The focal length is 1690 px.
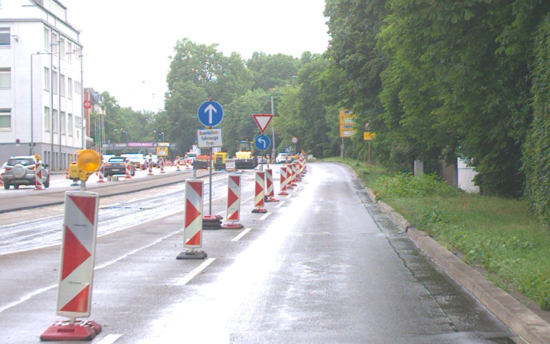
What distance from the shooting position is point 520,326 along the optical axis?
15546 millimetres

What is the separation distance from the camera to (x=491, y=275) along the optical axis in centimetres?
2071

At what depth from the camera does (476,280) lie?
21.1m

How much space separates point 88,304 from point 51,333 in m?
0.41

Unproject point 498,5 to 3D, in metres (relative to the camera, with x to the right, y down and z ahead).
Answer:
(4.50, -3.32, 33.89)

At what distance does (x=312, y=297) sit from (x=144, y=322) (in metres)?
3.33

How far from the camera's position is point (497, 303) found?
1808cm

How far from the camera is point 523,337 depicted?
14720mm

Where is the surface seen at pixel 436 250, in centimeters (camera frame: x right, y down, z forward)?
(276, 132, 2875)

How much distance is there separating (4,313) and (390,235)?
719 inches

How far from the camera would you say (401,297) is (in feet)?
62.4

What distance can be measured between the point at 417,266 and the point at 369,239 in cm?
766

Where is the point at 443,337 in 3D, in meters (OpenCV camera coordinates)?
(1.48, 1.44, 14.83)

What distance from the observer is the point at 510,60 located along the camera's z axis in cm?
3434

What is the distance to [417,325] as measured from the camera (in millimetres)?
15889

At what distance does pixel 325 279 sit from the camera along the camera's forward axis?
21796mm

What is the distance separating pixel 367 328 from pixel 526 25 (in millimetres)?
16231

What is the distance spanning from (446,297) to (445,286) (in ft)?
3.23
